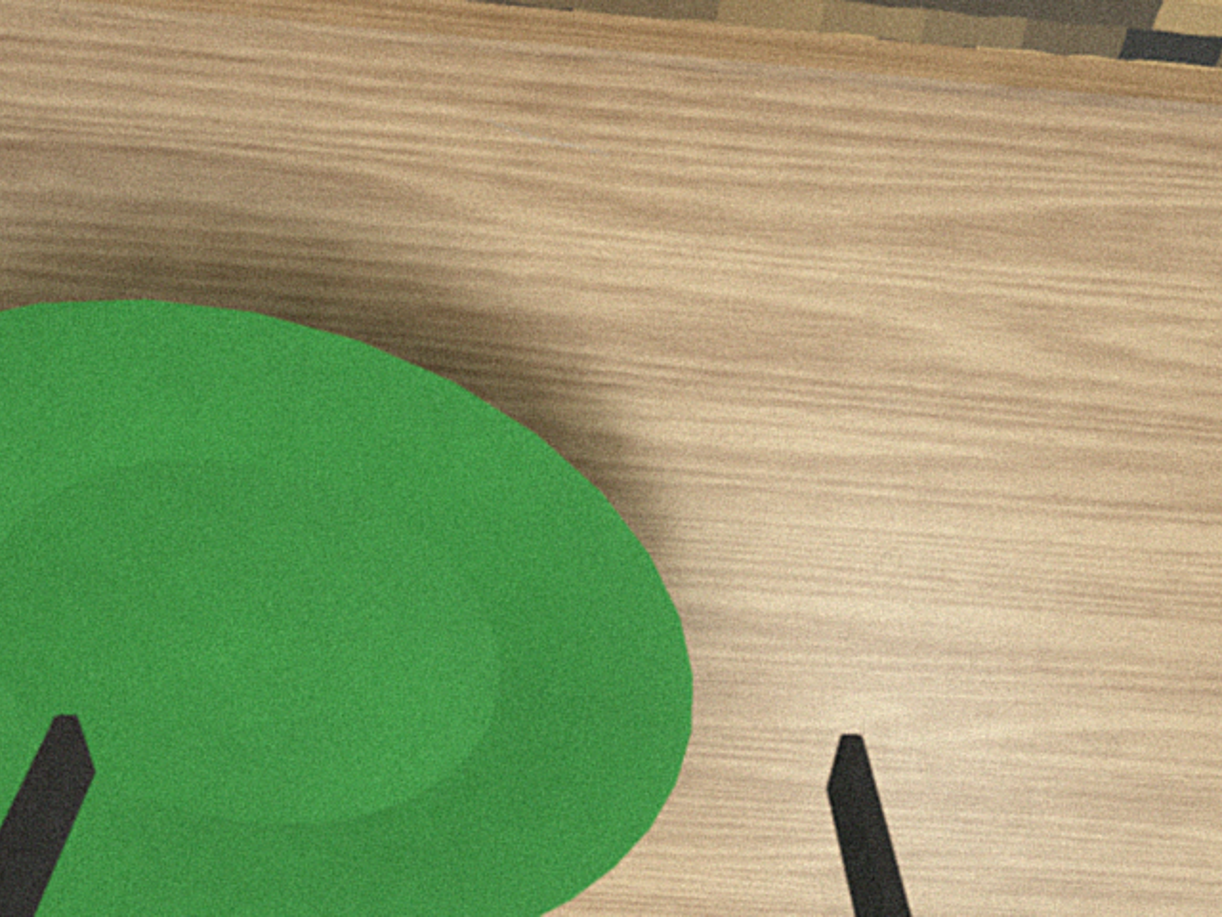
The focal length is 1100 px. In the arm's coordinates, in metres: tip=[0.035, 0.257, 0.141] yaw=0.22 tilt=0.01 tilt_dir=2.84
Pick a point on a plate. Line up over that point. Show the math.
Plate: at (216, 618)
Going straight down, the gripper lands at: (508, 342)
Gap right in the image: about -0.076 m
Gap up in the image: about -0.081 m
Image right, in the arm's axes = (cos(yaw), sin(yaw)) = (cos(0.22), sin(0.22)) = (0.976, 0.218)
Image up, in the arm's axes = (-sin(yaw), cos(yaw)) = (-0.218, 0.976)
Move = gap right * image right + gap up * image up = -0.076 * (0.976, 0.218) + (-0.081) * (-0.218, 0.976) = (-0.057, -0.096) m
Target = tip + move = (0.035, 0.257) + (-0.057, -0.096) = (-0.022, 0.161) m
Distance to move = sqrt((-0.057)^2 + (-0.096)^2) = 0.112 m
Lined up before moving (within 0.02 m)? 0.112 >= 0.02, so no
